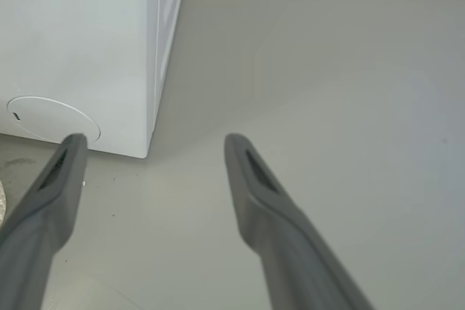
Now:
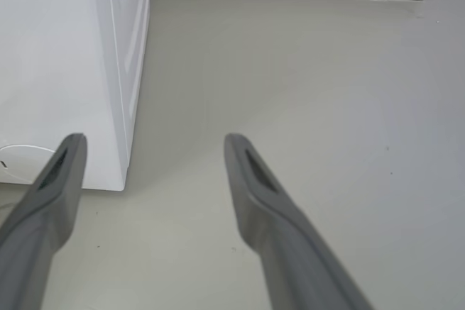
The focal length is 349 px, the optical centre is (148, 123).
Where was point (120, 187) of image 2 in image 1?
[142, 154]
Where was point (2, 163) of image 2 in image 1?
[15, 115]
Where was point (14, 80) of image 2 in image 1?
[34, 18]
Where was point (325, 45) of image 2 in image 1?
[384, 17]
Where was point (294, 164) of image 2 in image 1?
[337, 148]
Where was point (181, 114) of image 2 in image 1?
[215, 80]
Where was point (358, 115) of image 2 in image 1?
[414, 101]
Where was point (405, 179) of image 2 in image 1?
[460, 179]
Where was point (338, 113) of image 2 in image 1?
[392, 97]
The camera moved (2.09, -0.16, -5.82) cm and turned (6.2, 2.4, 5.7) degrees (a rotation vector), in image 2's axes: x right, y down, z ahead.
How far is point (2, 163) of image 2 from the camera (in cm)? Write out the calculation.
Match in image 1: (15, 115)
Lens distortion: small
Corrected for the turn = (15, 115) rotated by (-6.2, -2.4, -5.7) degrees = (-1, 167)
Disparity in y = 167 - 163 = 4 px, too small to triangulate
Depth by eye ~ 47.5 cm
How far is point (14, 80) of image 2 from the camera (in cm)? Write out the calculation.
Match in image 1: (34, 18)
Lens distortion: small
Corrected for the turn = (34, 18) rotated by (-6.2, -2.4, -5.7) degrees = (13, 69)
Disparity in y = 69 - 80 = -11 px
Pixels from centre = 69 - 123 = -54 px
Depth = (focal length * move down - pixels from centre * move ahead) / disparity = (349 * (-0.16) - (-54) * (-5.82)) / (-11) = (-55.84 - 314.28) / (-11) = -370.12 / (-11) = 33.6 cm
